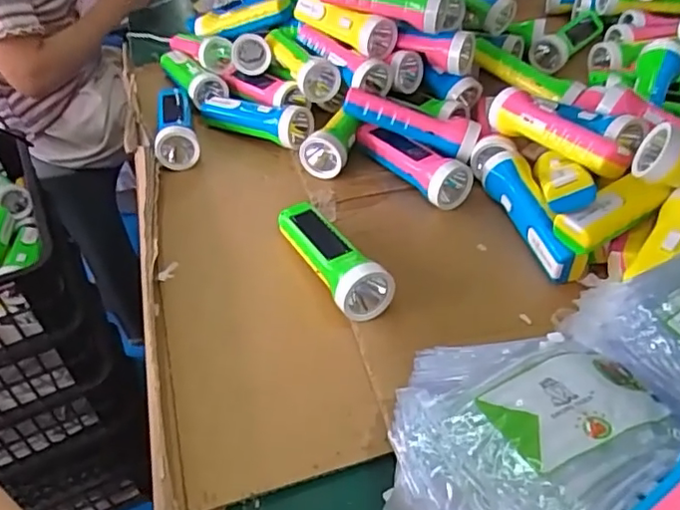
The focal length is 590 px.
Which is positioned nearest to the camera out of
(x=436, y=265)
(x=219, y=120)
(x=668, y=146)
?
(x=668, y=146)

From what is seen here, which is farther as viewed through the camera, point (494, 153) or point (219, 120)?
point (219, 120)

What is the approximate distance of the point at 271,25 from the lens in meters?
0.904

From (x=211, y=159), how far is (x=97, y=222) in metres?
0.879

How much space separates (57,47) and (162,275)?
0.952m

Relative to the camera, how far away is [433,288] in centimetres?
59.0

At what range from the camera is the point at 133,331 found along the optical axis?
1.495m

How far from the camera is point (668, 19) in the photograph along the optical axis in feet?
2.811

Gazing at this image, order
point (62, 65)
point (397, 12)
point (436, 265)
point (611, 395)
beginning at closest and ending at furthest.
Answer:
point (611, 395) → point (436, 265) → point (397, 12) → point (62, 65)

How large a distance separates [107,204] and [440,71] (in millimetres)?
1055

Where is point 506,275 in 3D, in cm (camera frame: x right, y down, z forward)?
(16.5, 2.0, 58.4)

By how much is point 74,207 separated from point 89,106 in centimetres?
42.7

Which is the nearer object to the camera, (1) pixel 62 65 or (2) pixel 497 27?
(2) pixel 497 27

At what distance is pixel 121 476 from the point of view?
1.153 meters

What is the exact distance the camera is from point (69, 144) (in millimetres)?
1178

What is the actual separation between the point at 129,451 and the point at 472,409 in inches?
34.34

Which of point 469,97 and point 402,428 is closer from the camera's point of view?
point 402,428

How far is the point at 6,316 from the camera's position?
32.20 inches

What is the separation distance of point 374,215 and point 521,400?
12.03 inches

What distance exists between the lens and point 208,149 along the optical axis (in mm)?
791

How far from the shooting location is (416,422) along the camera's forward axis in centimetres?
41.8

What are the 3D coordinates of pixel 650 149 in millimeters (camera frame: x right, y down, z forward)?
(283, -96, 534)

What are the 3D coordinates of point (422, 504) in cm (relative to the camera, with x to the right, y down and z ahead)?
(5.5, 16.6, 38.9)
